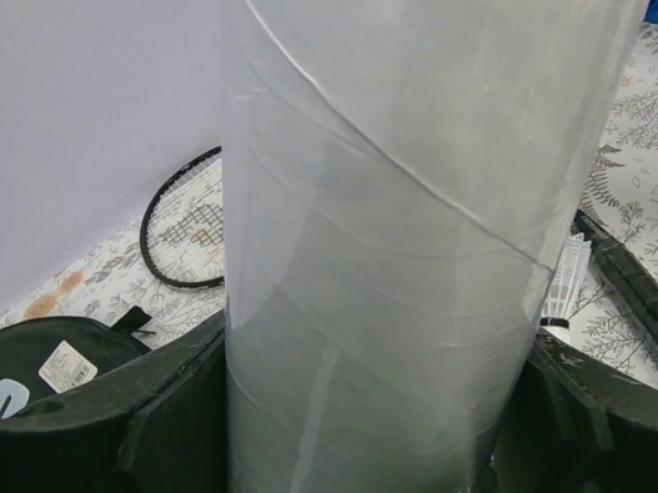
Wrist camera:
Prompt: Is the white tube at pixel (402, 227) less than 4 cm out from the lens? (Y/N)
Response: N

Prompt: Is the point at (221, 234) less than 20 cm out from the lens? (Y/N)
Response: N

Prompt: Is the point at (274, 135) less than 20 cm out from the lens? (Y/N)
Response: Y

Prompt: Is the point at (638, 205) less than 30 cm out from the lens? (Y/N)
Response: N

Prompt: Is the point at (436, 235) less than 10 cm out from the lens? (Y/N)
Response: Y

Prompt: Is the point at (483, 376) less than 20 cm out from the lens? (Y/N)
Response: Y

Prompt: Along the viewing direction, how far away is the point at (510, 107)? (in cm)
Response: around 6.0 cm

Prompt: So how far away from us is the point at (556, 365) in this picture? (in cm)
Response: around 9.2 cm

